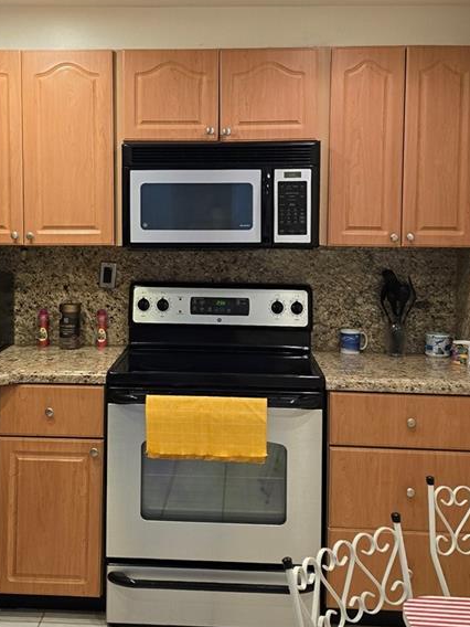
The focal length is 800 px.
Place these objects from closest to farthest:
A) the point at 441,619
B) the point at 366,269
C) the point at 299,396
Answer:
the point at 441,619 < the point at 299,396 < the point at 366,269

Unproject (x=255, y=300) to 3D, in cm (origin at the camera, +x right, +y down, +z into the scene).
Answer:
(8, -6, 332)

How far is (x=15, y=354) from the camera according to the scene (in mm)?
3277

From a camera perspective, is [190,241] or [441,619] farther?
[190,241]

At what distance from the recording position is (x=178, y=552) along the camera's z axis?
300 centimetres

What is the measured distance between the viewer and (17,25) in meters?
3.24

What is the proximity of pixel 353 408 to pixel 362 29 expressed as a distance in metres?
1.55

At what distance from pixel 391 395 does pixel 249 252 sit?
0.90 metres

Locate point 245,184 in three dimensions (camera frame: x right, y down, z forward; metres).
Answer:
(0.04, -0.50, 3.09)

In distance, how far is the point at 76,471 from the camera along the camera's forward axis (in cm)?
302

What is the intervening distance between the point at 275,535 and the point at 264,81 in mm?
1742

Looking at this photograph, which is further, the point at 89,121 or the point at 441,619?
the point at 89,121

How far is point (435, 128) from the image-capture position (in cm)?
319

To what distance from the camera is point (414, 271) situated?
3.54 metres

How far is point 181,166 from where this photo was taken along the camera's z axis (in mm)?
3101

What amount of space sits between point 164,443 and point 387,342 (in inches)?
45.3

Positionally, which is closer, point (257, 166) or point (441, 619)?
point (441, 619)

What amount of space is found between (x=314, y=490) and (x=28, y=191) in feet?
5.31

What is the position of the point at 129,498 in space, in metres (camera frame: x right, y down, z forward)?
(-0.39, 0.67, 2.99)

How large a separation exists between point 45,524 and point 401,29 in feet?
7.95

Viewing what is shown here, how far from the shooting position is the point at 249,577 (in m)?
3.00

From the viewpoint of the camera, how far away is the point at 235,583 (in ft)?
9.83

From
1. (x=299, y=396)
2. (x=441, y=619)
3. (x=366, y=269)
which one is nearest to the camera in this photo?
(x=441, y=619)
